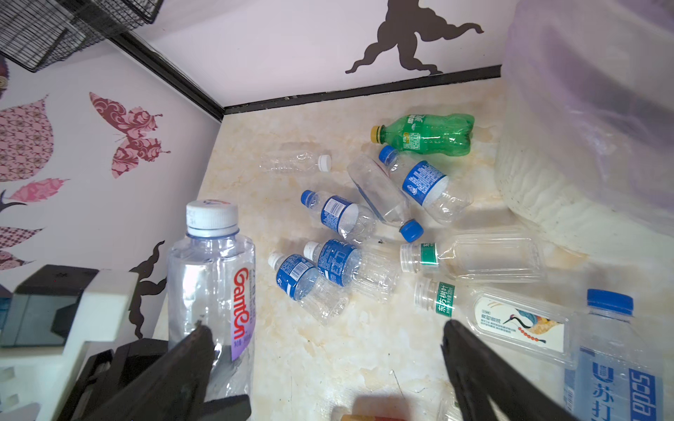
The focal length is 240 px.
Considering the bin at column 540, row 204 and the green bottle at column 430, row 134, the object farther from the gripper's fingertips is the green bottle.
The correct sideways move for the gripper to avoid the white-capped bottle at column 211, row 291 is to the right.
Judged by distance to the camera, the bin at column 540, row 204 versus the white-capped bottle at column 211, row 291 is farther.
